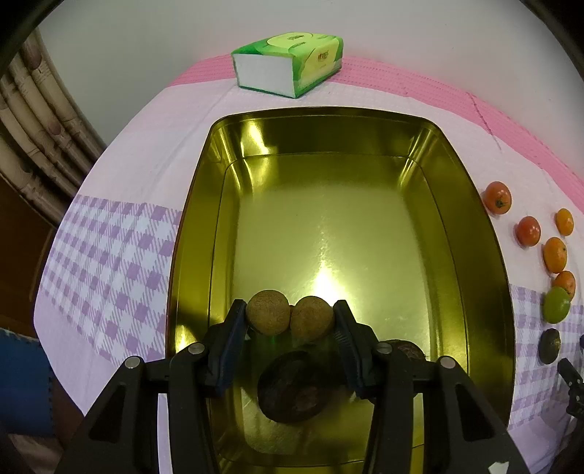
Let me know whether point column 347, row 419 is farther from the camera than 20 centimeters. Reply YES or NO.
NO
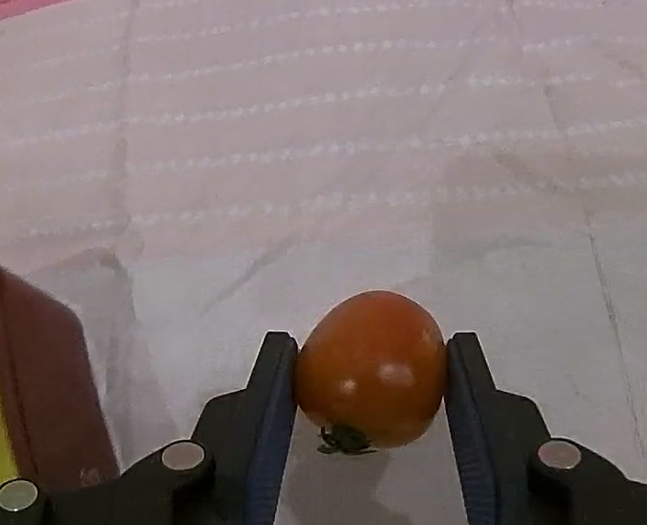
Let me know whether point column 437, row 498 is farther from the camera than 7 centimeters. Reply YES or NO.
YES
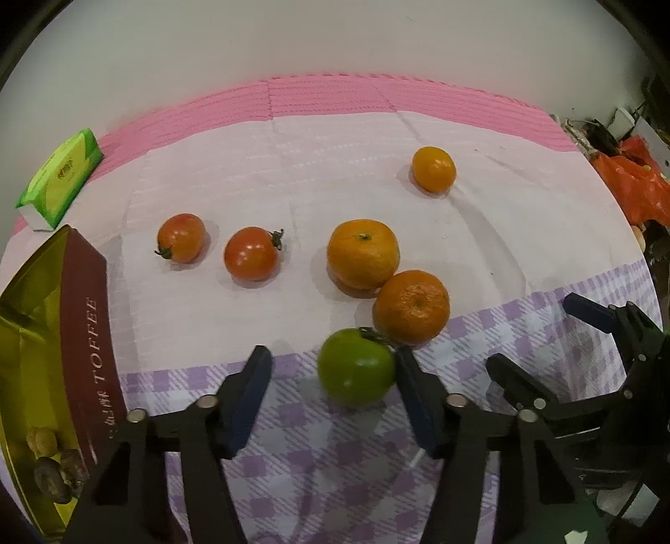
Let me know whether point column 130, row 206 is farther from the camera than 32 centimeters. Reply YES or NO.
NO
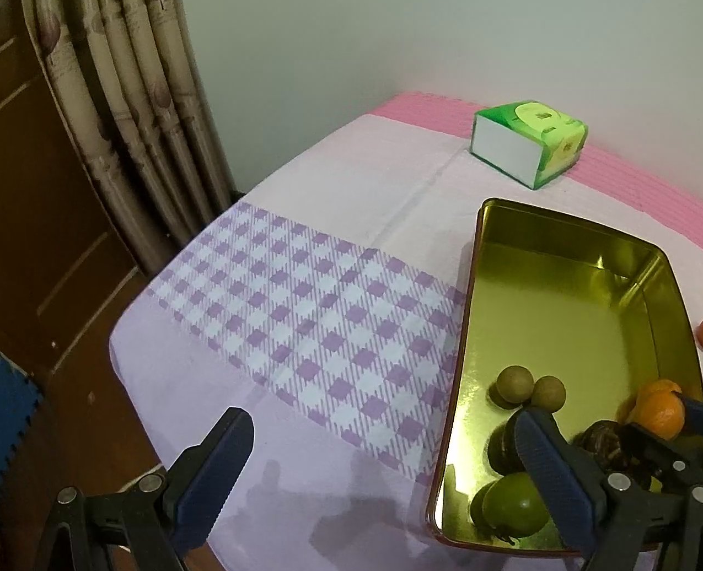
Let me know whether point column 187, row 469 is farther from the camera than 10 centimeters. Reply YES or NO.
NO
